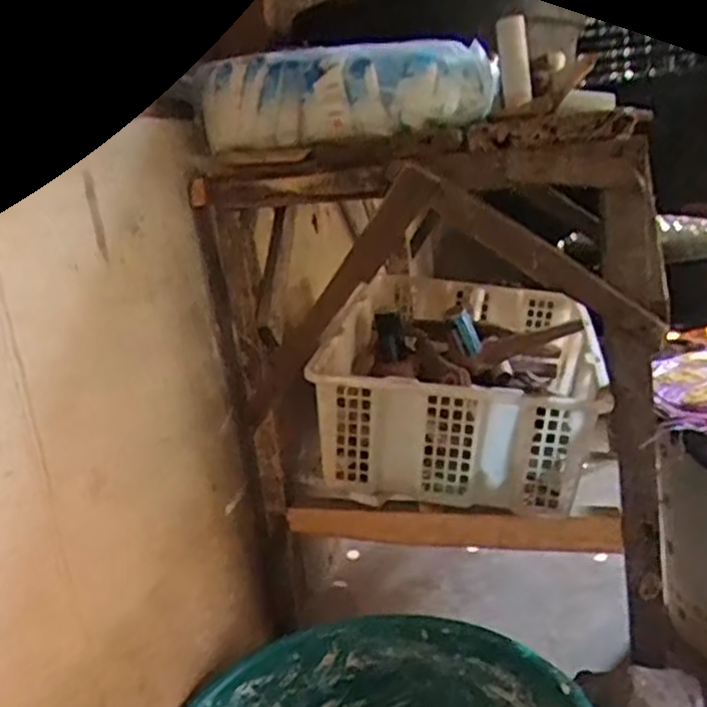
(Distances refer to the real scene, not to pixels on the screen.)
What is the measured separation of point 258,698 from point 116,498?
0.33 m

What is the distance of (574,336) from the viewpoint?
1155 mm

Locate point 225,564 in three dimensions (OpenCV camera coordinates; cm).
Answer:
(-16.2, 26.8, 94.5)

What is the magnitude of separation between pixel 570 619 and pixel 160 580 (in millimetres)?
705

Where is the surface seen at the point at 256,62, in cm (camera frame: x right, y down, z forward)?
(-12.1, -36.4, 93.1)

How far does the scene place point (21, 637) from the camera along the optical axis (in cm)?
59.8

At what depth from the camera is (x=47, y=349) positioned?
0.66 meters

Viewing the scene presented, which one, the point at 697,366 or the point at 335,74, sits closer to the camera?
the point at 335,74

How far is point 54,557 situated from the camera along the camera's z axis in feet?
2.11

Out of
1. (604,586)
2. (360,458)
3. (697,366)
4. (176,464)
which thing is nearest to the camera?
(176,464)

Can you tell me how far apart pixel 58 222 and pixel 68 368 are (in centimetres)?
13.3

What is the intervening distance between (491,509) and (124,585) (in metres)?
0.45

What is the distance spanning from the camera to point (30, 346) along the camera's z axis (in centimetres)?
63.3

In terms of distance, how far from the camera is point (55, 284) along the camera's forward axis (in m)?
0.67

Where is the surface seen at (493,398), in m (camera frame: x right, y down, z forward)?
(0.163, 0.052, 0.866)

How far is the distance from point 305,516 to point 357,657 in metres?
0.21

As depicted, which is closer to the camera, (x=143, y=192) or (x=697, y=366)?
(x=143, y=192)

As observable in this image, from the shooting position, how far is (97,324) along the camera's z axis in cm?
73.6

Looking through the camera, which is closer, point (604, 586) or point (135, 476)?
point (135, 476)

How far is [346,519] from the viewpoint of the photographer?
3.391 ft

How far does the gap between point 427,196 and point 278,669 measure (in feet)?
1.94

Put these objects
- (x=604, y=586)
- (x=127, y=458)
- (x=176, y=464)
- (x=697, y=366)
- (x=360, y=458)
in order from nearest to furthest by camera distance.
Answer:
(x=127, y=458) < (x=176, y=464) < (x=360, y=458) < (x=697, y=366) < (x=604, y=586)

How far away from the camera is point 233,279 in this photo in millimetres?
973
